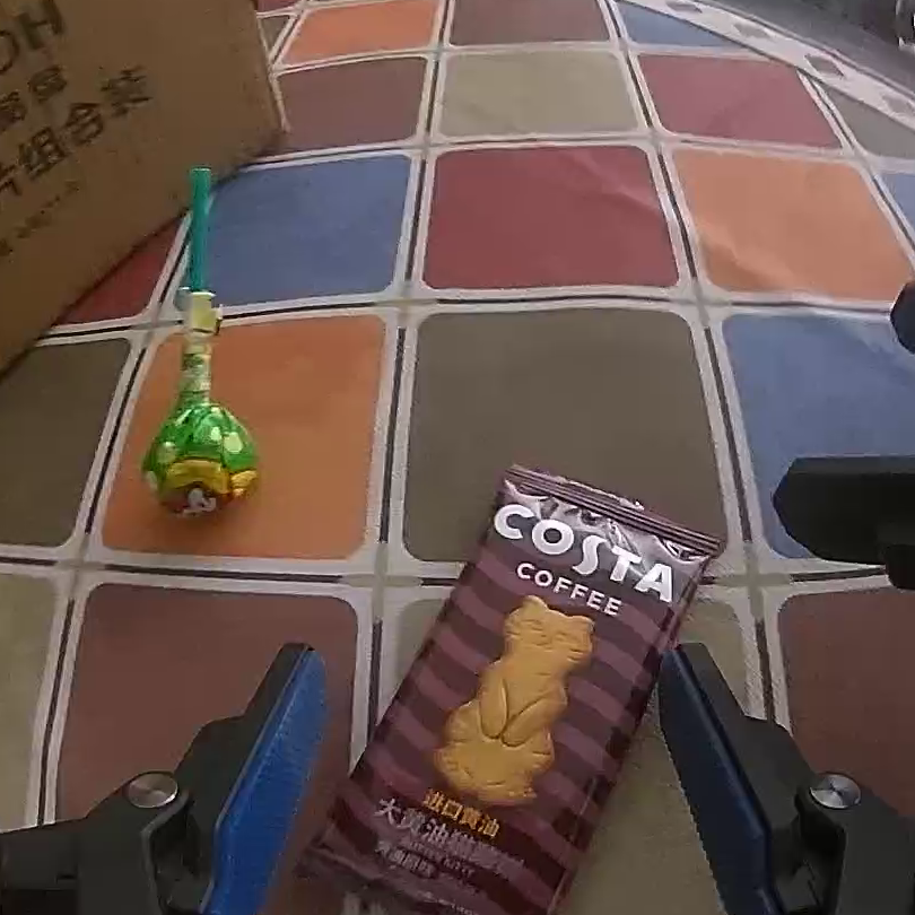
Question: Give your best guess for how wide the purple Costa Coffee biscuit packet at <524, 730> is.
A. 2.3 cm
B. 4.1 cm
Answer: B

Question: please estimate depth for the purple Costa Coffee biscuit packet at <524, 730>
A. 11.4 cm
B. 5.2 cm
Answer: A

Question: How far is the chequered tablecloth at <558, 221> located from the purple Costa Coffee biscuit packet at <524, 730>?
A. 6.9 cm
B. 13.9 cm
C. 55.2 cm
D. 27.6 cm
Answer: B

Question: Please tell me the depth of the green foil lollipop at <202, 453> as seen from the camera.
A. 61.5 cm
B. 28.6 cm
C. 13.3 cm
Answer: C

